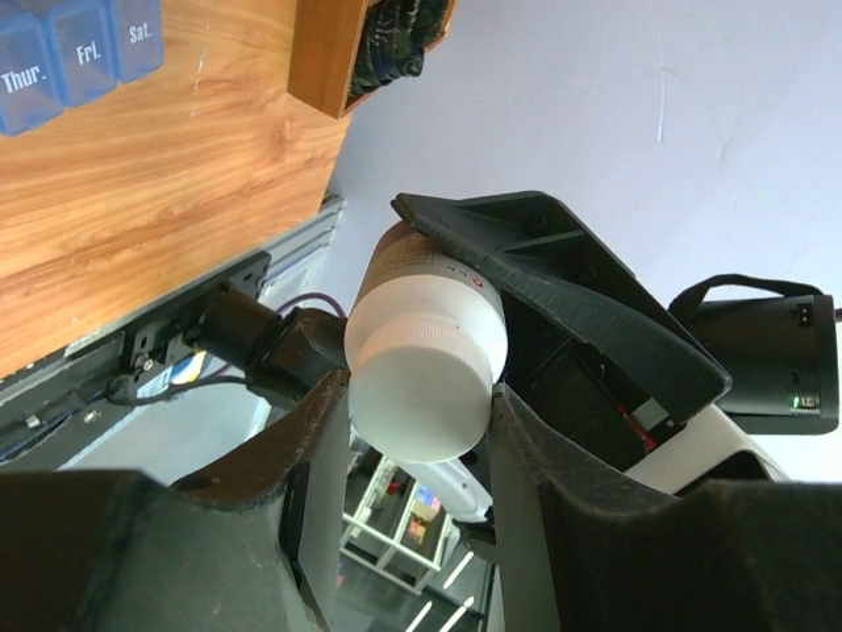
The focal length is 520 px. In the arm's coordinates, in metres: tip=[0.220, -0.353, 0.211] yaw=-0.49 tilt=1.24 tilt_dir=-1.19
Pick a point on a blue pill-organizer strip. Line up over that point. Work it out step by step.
Blue pill-organizer strip: pixel (69, 52)
Where the gripper would land: (356, 350)
Error right in the image ≈ 0.052 m, after correcting for the viewing angle (in raw pixels, the point is left of the landing spot)
Error up in the image ≈ -0.040 m, after correcting for the viewing angle (in raw pixels, the point is above the landing spot)
Image right, in the arm's axes = (cos(yaw), sin(yaw)) = (cos(-0.49), sin(-0.49)) = (0.882, -0.471)
Image up, in the arm's axes = (-sin(yaw), cos(yaw)) = (0.471, 0.882)
Move = error right · image right + error up · image up = 0.052 · (0.882, -0.471) + (-0.040) · (0.471, 0.882) = (0.027, -0.060) m
New position = tip + move = (0.220, -0.353) + (0.027, -0.060) = (0.247, -0.413) m
Length of the move = √(0.027² + (-0.060)²) = 0.066 m
Lined up before the move (within 0.02 m)? 0.066 ≥ 0.02, so no
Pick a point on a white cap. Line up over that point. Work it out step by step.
White cap: pixel (419, 391)
Where the gripper would land: (356, 350)
Error right in the image ≈ -0.001 m
Error up in the image ≈ 0.017 m, after correcting for the viewing angle (in raw pixels, the point is below the landing spot)
Image right, in the arm's axes = (cos(yaw), sin(yaw)) = (cos(-0.49), sin(-0.49)) = (0.882, -0.471)
Image up, in the arm's axes = (-sin(yaw), cos(yaw)) = (0.471, 0.882)
Move = error right · image right + error up · image up = -0.001 · (0.882, -0.471) + 0.017 · (0.471, 0.882) = (0.007, 0.015) m
New position = tip + move = (0.220, -0.353) + (0.007, 0.015) = (0.227, -0.338) m
Length of the move = √(0.007² + 0.015²) = 0.017 m
Lined up before the move (within 0.02 m)? 0.017 < 0.02, so yes
